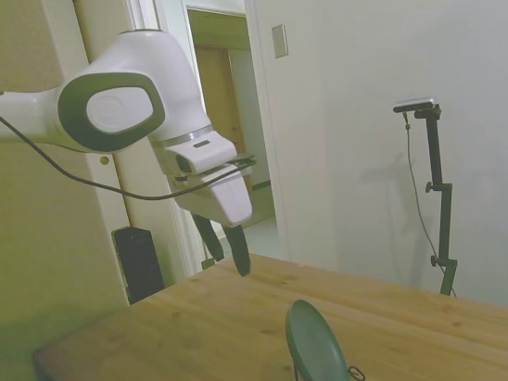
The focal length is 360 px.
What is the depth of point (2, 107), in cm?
43.3
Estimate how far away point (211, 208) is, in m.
0.498
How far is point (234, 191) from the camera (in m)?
0.463
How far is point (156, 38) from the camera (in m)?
0.436
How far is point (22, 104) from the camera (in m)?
0.448
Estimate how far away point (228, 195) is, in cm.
45.8
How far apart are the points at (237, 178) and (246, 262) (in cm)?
14.4
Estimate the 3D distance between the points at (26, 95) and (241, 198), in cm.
29.5
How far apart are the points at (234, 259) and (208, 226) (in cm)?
9.1
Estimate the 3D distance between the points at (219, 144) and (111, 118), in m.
0.126
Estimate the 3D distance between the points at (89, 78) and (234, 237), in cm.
25.7
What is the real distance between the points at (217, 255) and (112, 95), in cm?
30.4
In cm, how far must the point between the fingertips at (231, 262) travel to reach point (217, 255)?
4.0
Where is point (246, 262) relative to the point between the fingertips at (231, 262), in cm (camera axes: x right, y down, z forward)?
3.0, -0.6, -4.2
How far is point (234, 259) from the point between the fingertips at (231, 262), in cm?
5.4
